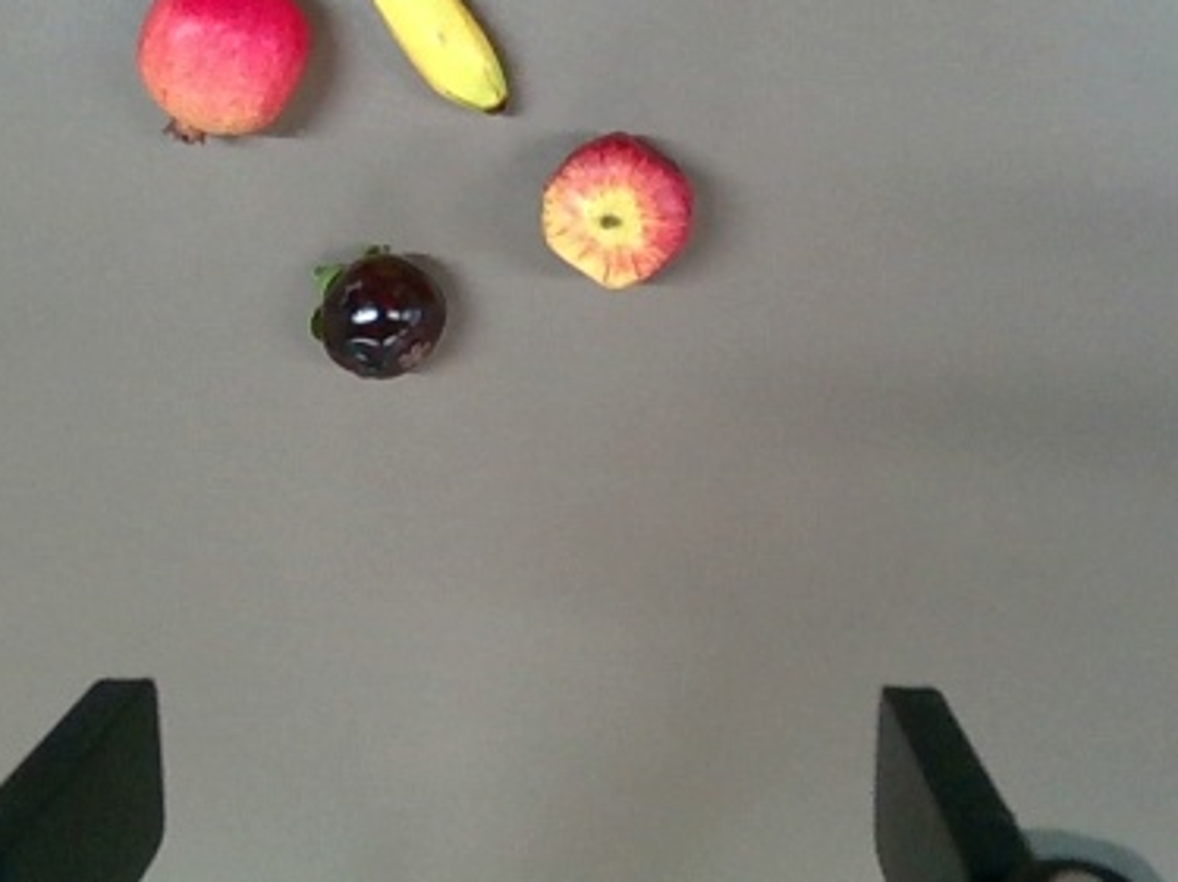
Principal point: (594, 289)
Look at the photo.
1. What would the coordinates of the apple be in the camera's reference frame (x right, y down, z forward), in inches?
[0.4, -1.4, 21.1]
